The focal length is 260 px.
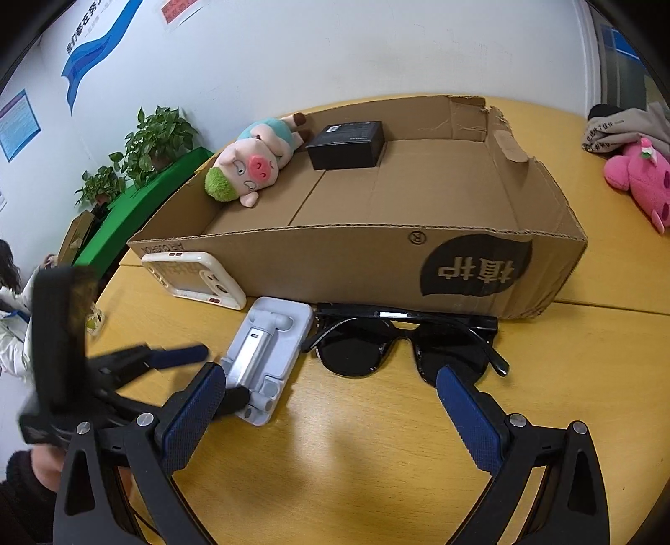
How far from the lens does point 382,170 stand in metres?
0.32

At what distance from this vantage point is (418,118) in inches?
13.25

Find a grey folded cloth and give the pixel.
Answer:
[623, 125]

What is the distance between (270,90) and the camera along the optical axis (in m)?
0.75

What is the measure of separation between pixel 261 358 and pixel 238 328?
0.07 meters

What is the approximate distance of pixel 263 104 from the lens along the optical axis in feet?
2.64

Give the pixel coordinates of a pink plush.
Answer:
(641, 185)

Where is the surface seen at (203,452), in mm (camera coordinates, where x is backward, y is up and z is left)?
(-167, -139, 109)

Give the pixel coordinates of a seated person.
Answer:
(13,293)

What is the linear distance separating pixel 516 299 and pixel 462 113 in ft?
1.11

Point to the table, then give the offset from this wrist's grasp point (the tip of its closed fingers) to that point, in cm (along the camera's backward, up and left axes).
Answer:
[356, 439], offset (-2.1, -6.3, -1.5)

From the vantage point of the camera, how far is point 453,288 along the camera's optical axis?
0.15 metres

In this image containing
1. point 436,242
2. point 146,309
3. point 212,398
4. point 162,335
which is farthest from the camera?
point 146,309

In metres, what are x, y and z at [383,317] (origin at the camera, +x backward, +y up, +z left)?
(-0.174, -0.019, -0.036)

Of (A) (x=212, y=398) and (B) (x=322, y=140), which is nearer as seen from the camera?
(A) (x=212, y=398)

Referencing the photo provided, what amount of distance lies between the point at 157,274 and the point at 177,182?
0.96 meters

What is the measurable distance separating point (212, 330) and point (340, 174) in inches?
10.59

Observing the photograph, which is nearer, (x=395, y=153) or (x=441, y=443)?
(x=441, y=443)

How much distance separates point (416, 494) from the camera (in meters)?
0.12

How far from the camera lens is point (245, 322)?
221 millimetres

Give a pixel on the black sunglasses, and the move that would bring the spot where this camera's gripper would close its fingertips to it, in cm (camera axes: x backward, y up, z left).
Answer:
(356, 347), offset (-5.6, -0.6, -1.7)

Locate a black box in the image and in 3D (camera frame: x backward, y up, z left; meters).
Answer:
(347, 144), at (-0.319, 0.202, -0.022)

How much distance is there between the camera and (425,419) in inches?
5.73
